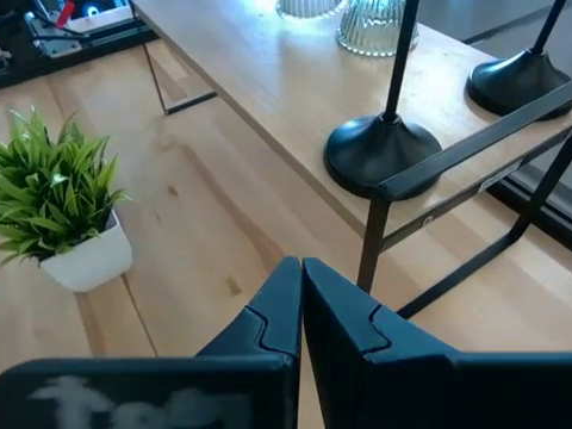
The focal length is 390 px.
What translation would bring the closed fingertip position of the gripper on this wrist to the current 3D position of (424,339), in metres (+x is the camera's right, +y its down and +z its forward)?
(0.016, 0.003, -0.046)

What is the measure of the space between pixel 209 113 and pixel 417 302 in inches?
13.96

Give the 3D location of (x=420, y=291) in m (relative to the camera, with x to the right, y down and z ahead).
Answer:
(0.115, 0.066, 0.337)

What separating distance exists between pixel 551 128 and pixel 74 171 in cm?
31.7

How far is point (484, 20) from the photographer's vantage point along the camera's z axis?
8.217ft

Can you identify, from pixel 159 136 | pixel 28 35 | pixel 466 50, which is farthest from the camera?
pixel 28 35

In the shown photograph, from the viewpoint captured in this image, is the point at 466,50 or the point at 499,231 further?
the point at 499,231

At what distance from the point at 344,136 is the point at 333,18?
0.636ft

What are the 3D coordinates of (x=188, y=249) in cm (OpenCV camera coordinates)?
(-9.4, 3.4, 37.2)

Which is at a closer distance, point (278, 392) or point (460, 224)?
point (278, 392)

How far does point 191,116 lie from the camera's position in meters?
0.516

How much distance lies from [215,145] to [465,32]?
2506mm

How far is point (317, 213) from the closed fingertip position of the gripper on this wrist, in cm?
29.0

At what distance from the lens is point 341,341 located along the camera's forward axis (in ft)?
0.233

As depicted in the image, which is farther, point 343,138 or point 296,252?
point 296,252

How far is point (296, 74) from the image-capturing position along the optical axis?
0.301 metres

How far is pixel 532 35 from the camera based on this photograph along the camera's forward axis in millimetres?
2354

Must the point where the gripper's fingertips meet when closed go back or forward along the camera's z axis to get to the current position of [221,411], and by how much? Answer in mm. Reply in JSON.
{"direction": "back", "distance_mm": 75}

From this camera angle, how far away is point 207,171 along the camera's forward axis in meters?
0.445

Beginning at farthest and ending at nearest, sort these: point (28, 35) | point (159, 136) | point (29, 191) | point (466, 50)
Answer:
point (28, 35)
point (159, 136)
point (466, 50)
point (29, 191)

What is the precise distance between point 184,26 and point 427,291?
33.0 centimetres

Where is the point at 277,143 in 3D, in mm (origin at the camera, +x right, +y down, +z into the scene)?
(-6, -46, 251)

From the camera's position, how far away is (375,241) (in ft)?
0.648

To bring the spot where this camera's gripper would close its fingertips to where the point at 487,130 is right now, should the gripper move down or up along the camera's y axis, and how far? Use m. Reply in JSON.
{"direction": "up", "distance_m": 0.059}

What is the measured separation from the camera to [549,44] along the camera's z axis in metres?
2.270

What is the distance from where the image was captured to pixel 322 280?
0.089 m

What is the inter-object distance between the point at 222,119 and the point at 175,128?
6.2 centimetres
